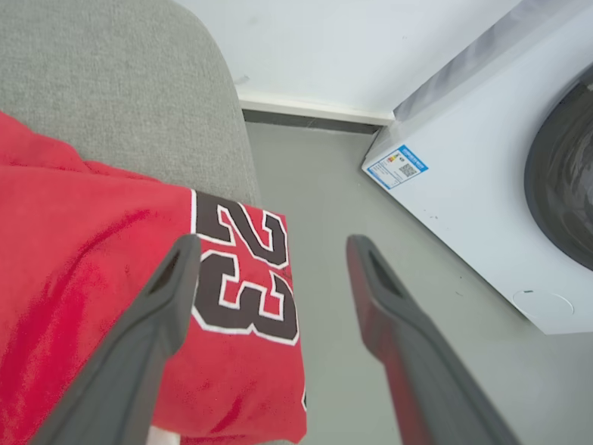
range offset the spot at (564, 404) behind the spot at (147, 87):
0.632 m
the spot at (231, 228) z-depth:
0.206 m
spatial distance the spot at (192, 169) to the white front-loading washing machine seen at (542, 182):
0.603 m
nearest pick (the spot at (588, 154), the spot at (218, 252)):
The spot at (218, 252)
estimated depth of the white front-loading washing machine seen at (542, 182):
0.623 m
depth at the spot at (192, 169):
0.237 m
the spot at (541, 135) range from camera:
0.578 m
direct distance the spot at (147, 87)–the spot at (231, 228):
0.118 m
